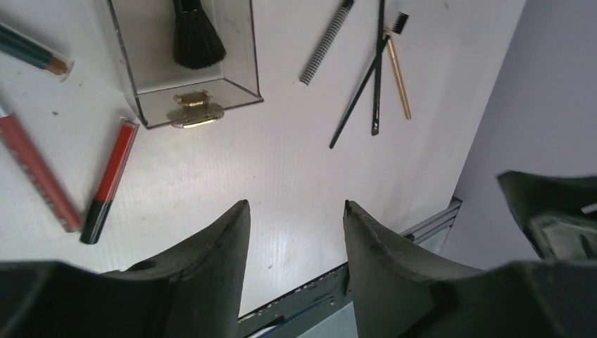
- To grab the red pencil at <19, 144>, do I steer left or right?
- left
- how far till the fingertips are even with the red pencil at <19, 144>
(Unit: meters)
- around 0.050 m
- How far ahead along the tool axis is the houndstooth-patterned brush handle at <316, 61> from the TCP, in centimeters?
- around 19.8 cm
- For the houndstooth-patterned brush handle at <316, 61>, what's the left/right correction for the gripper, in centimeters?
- 1.9 cm right
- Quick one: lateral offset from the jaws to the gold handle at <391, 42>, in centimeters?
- 11.2 cm right
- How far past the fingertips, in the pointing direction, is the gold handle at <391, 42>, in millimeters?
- around 267 mm
